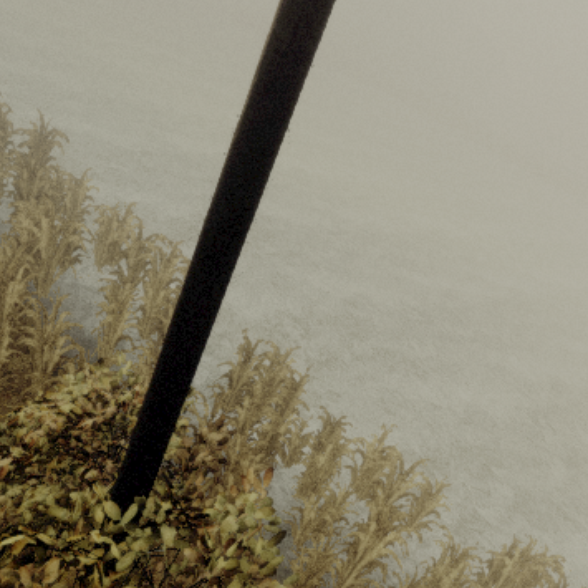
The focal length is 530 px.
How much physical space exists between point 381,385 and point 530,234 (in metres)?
25.9

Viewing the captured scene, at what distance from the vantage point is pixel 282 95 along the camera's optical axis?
2.74 m

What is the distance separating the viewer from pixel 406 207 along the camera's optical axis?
2772 cm

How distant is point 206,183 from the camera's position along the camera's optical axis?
66.2 ft

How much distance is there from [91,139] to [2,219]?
23.5ft

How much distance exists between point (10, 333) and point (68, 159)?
9642mm

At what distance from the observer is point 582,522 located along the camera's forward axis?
1105 centimetres

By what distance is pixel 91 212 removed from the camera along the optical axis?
15.4 meters

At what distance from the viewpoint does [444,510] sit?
1010cm

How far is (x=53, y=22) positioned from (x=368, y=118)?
25.5 meters

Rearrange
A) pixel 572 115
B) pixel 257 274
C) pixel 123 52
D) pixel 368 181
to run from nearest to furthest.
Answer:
1. pixel 257 274
2. pixel 368 181
3. pixel 123 52
4. pixel 572 115

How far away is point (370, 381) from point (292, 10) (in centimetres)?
1117

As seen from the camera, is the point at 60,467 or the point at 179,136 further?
the point at 179,136

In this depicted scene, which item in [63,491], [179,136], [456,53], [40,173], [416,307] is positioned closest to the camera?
[63,491]

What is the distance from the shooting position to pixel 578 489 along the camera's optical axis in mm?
12042

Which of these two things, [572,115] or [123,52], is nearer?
[123,52]

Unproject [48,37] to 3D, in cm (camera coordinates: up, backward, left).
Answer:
(1256, -2895, 1173)

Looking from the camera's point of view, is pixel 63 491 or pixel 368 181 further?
pixel 368 181

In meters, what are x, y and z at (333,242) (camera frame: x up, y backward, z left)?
(1.87, -19.69, -1.60)

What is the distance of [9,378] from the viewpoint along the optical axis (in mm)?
9216
